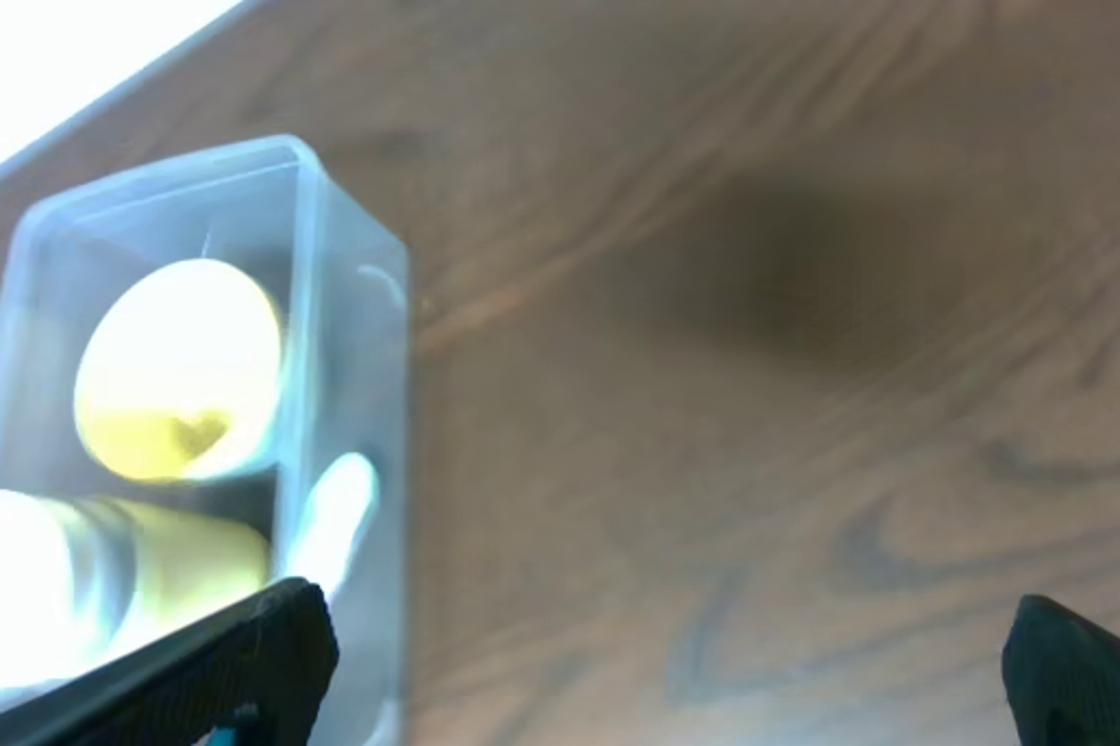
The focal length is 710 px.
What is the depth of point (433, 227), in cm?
41.9
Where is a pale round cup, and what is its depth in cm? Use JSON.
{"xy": [179, 377], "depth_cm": 38.5}
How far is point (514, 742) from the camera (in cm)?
33.1
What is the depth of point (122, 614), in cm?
28.5
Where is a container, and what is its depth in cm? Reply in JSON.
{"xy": [242, 205], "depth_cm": 35.9}
